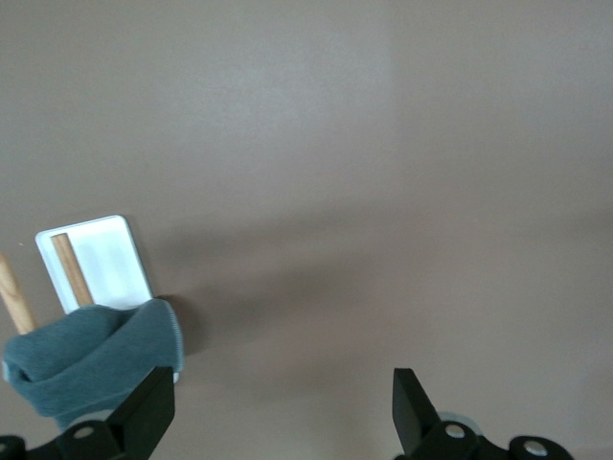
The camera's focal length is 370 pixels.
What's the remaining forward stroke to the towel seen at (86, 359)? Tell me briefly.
Something like 196 millimeters.
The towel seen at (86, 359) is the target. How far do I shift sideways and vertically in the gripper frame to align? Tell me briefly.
You'd move 212 millimeters left and 80 millimeters down.
